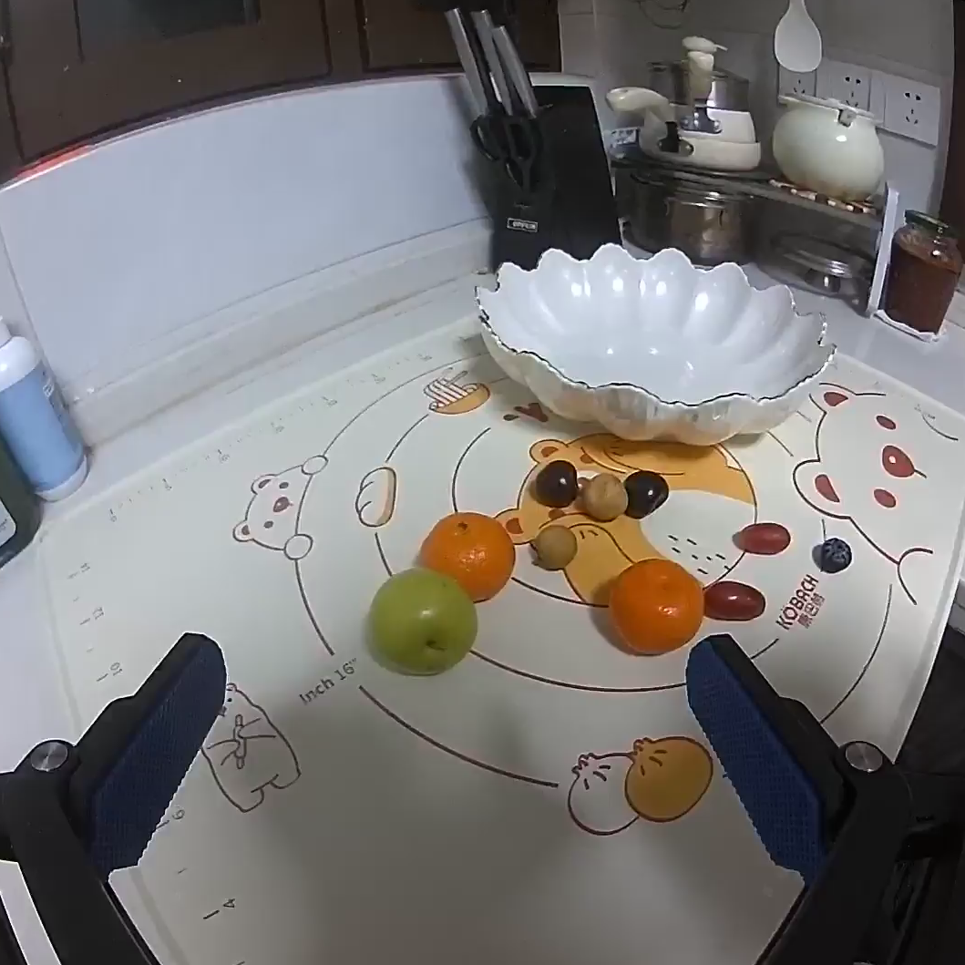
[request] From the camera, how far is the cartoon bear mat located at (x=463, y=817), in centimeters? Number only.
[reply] 19.8
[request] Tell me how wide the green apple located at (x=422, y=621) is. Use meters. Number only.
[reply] 0.048
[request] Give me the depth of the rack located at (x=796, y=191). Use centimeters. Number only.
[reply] 52.6
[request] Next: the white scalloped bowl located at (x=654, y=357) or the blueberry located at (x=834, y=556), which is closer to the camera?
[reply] blueberry
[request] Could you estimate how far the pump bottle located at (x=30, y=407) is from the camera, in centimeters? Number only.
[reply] 33.1
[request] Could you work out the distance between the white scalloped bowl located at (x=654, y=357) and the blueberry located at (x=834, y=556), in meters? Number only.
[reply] 0.247
